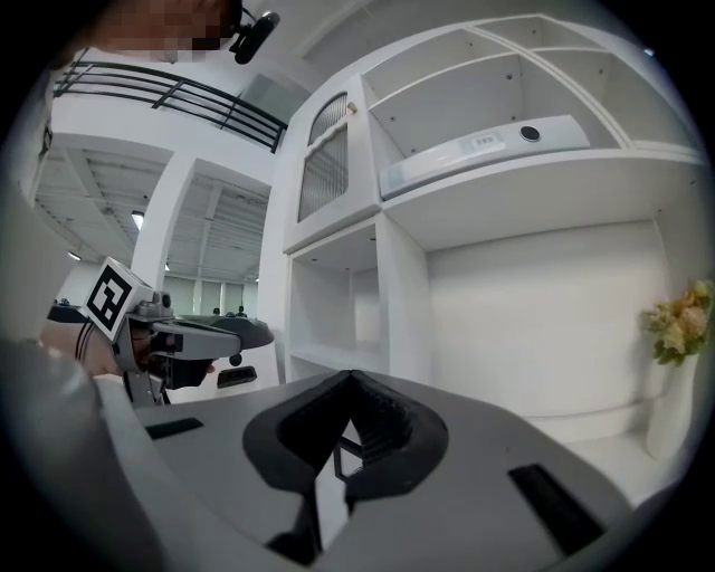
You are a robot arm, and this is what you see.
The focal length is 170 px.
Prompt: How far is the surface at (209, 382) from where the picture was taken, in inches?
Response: roughly 17.9 inches

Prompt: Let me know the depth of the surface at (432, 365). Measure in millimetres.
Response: roughly 393 millimetres

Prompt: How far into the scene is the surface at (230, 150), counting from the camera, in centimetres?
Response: roughly 116.2 centimetres

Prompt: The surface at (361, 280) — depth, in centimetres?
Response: roughly 57.9 centimetres

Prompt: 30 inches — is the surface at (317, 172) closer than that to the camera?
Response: yes

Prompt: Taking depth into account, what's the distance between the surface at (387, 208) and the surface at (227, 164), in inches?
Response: roughly 72.8 inches

